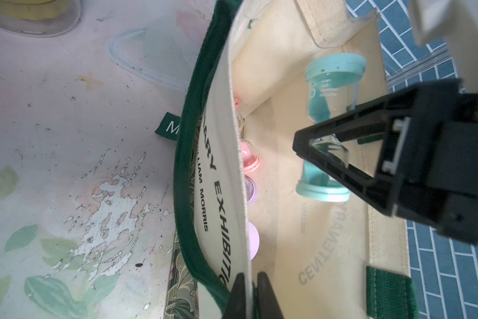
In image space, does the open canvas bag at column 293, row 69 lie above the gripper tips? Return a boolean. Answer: True
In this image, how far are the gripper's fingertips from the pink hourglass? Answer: 190 millimeters
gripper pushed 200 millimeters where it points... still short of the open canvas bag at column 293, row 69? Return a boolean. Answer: False
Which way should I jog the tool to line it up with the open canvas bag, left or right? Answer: Right
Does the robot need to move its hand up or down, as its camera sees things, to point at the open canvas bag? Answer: Up
